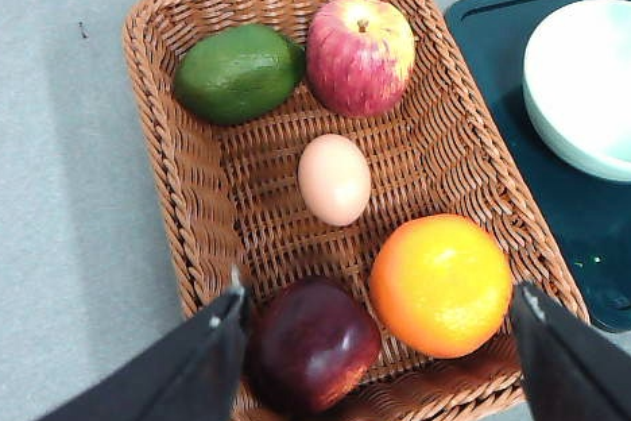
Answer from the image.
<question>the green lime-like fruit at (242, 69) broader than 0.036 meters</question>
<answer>yes</answer>
